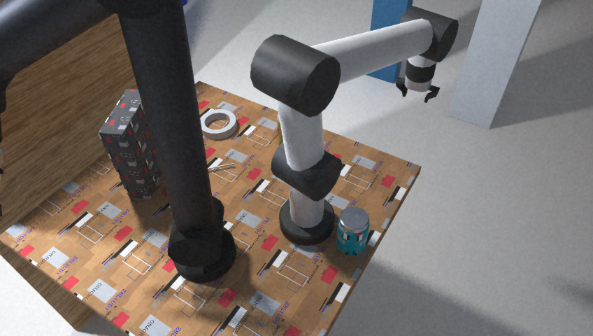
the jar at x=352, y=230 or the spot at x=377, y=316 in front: The jar at x=352, y=230.
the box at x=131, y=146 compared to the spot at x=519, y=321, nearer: The box at x=131, y=146.
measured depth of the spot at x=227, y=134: 4.0 feet.
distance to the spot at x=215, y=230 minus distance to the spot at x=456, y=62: -6.0 feet.
